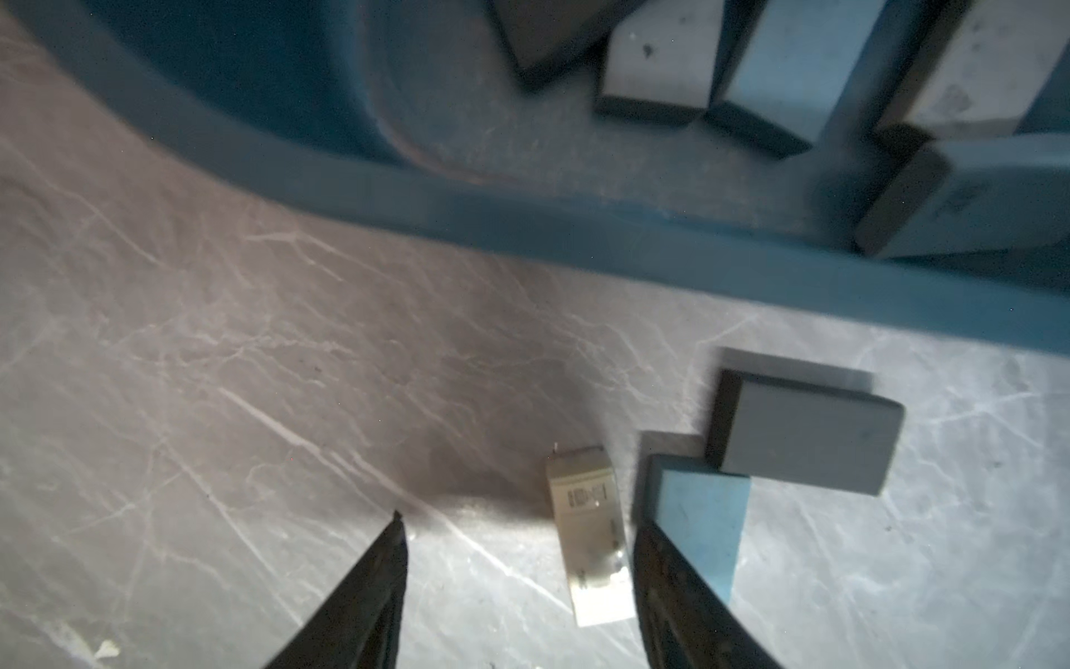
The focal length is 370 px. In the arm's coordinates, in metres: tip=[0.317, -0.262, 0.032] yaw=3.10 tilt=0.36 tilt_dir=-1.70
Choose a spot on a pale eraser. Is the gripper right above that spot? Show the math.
Pale eraser: pixel (591, 533)
Spot straight below the gripper: (522, 504)
Gap right in the image ≈ 0.018 m
Gap up in the image ≈ -0.001 m
Image right, in the arm's axes = (cos(yaw), sin(yaw)) = (cos(3.10), sin(3.10)) = (-0.999, 0.042)
Image up, in the arm's axes = (-sin(yaw), cos(yaw)) = (-0.042, -0.999)
Move = gap right × image right + gap up × image up = 0.018 × (-0.999, 0.042) + (-0.001) × (-0.042, -0.999) = (-0.018, 0.002) m
Goal = tip + move = (0.317, -0.262) + (-0.018, 0.002) = (0.299, -0.260) m
Distance to move = √((-0.018)² + 0.002²) = 0.018 m
Lined up (within 0.02 m)? 0.018 < 0.02, so yes
